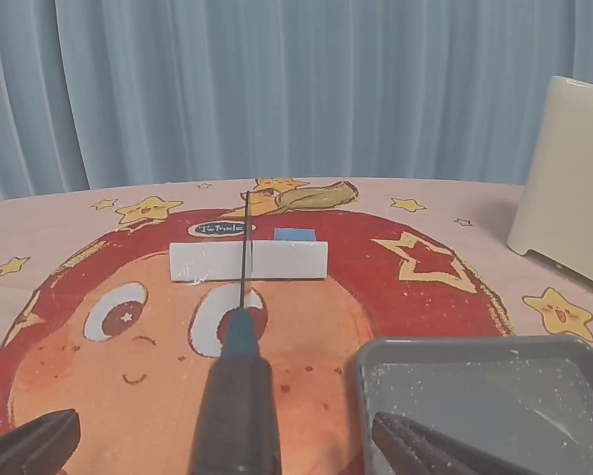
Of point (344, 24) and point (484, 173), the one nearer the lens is point (344, 24).
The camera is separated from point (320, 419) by 133mm.
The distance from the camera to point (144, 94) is 793mm.
